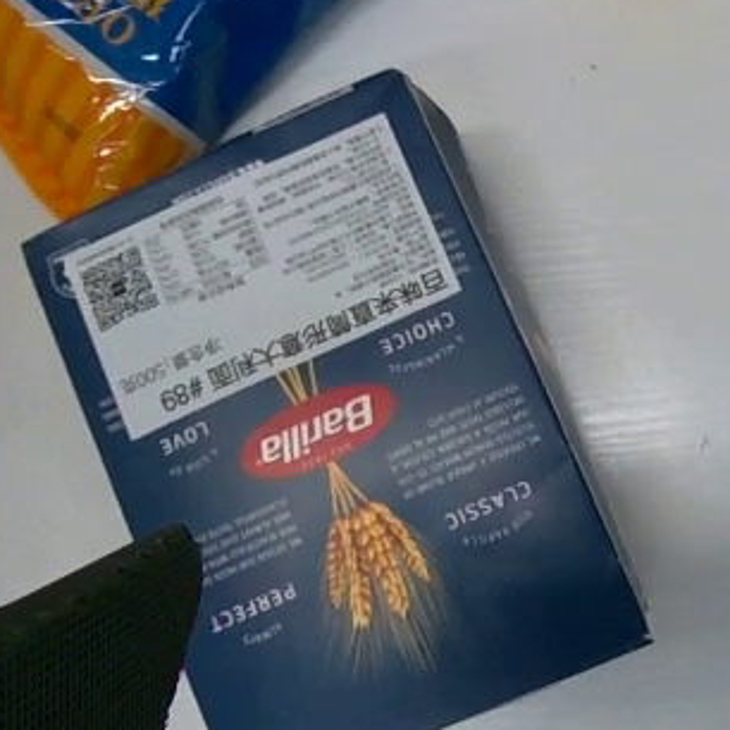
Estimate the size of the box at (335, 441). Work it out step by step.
Physical span ≈ 19.3 cm
Opposite edges: (220, 148), (447, 725)
Span in the image = √((447 - 220)² + (725 - 148)²) = 620 px
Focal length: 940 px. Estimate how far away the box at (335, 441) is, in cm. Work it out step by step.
Distance = focal length × physical span / span in the image = 940 × 19.3 / 620 = 29.3 cm
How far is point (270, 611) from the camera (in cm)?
28.4
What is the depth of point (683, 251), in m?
0.353
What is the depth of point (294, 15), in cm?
34.9
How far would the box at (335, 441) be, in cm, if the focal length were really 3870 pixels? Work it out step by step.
Distance = focal length × physical span / span in the image = 3870 × 19.3 / 620 = 120.5 cm
